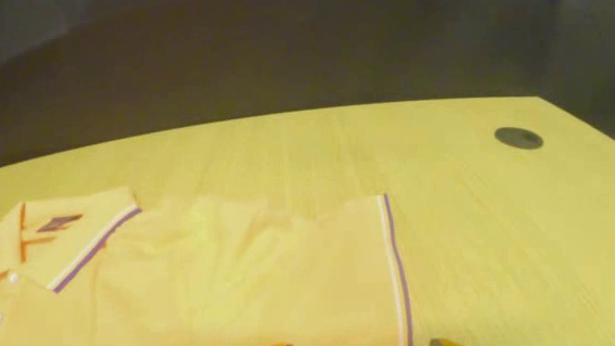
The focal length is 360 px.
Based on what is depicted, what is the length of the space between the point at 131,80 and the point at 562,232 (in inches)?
19.32

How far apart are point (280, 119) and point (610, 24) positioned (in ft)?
1.650

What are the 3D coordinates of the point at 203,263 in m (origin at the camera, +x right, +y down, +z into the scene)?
(-0.067, 0.063, 0.206)

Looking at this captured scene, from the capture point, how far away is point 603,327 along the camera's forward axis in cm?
11.8

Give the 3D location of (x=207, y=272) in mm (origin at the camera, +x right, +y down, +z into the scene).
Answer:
(-63, 67, 199)

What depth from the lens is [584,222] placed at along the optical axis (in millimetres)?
193

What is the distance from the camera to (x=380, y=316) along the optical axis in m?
0.152

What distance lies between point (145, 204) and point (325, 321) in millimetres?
204

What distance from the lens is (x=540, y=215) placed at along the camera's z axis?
0.685 feet

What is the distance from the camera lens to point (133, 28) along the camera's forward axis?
0.359 metres

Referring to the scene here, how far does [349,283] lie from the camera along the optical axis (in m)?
0.175

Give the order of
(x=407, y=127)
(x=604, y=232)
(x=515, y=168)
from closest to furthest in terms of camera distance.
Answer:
(x=604, y=232), (x=515, y=168), (x=407, y=127)

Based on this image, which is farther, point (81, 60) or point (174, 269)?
point (81, 60)

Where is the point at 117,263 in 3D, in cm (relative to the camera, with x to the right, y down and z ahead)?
(-13.3, 6.6, 20.7)

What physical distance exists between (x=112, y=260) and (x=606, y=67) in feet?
2.082

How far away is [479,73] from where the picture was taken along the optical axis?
0.420 meters

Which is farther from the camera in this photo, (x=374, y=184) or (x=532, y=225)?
(x=374, y=184)

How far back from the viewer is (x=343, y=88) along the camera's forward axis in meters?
0.429

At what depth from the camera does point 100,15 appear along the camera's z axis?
0.342 metres

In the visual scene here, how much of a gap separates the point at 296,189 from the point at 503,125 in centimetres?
25.7

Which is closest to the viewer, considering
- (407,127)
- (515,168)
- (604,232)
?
(604,232)

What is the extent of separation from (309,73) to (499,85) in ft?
0.886

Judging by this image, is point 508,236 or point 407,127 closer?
point 508,236
